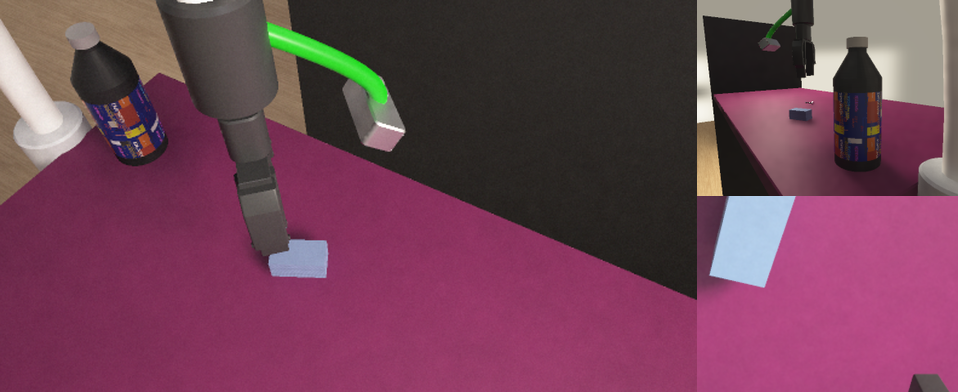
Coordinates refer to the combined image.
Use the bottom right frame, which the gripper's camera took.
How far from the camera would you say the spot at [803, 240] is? The spot at [803, 240] appears at a camera distance of 22.0 centimeters.
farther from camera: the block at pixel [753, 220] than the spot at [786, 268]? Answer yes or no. no
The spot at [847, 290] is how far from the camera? From the viewpoint of this photo, the spot at [847, 290] is 24.5 centimeters away.
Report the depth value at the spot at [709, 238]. The distance between the lens and the spot at [709, 238] is 20.7 centimeters.
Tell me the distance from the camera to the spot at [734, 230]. The z-distance from the camera to the spot at [734, 230] is 17.9 centimeters.
